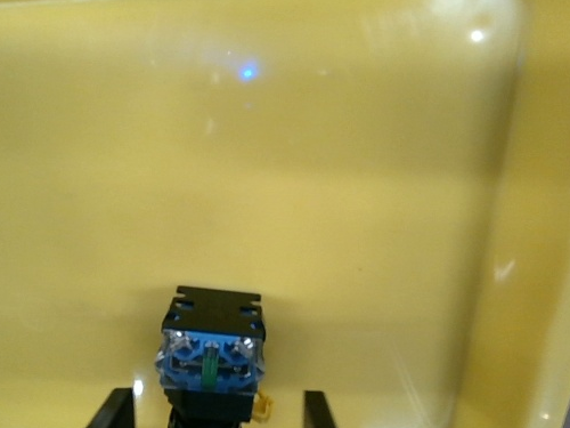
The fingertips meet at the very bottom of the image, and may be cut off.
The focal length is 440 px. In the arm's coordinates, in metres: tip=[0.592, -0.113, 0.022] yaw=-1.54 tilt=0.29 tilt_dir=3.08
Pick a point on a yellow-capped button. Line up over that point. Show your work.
Yellow-capped button: pixel (211, 364)
Spot straight below the gripper: (221, 411)
Offset right in the image ~ -0.002 m
Offset up in the image ~ 0.027 m
Image right, in the arm's axes = (cos(yaw), sin(yaw)) = (cos(-1.54), sin(-1.54)) = (0.031, -1.000)
Image up, in the arm's axes = (-sin(yaw), cos(yaw)) = (1.000, 0.031)
Move = offset right * image right + offset up * image up = -0.002 * (0.031, -1.000) + 0.027 * (1.000, 0.031) = (0.027, 0.003) m
Target = tip + move = (0.592, -0.113) + (0.027, 0.003) = (0.619, -0.110) m
Distance to move = sqrt(0.027**2 + 0.003**2) = 0.027 m
Lined up before moving (within 0.02 m)? 0.027 >= 0.02, so no
